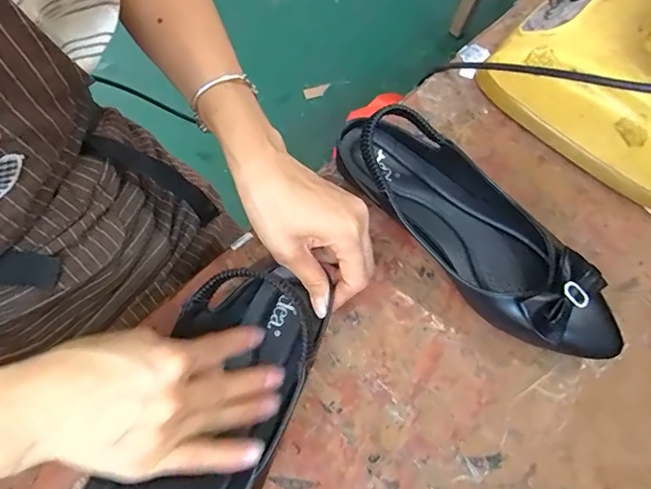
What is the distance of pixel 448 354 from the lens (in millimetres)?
351

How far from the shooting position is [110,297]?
38.8 centimetres

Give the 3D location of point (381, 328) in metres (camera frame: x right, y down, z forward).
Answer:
(0.044, 0.065, 0.355)

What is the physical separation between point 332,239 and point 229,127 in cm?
10.4

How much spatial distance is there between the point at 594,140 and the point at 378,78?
1044mm

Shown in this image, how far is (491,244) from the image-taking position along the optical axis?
374 mm

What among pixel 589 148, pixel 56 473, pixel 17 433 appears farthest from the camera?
pixel 589 148

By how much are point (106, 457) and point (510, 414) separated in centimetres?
27.0

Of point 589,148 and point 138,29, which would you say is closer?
point 138,29

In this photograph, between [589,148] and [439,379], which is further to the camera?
[589,148]

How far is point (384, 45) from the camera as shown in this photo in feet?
4.537

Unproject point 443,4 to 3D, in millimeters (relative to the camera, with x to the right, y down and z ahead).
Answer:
(369, -749, 1433)

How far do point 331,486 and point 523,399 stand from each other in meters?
0.154

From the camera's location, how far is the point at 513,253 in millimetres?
373

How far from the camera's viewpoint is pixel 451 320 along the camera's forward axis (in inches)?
14.15

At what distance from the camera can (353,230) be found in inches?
12.07

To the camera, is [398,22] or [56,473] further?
[398,22]

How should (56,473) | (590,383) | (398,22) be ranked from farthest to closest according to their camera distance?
(398,22) → (590,383) → (56,473)

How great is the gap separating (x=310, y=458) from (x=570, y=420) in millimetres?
192

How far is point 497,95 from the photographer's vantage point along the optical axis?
42.7 centimetres

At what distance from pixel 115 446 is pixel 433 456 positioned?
0.209m

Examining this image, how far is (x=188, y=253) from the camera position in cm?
44.0

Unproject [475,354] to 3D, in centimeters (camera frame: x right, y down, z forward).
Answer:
(11.5, 8.4, 35.2)
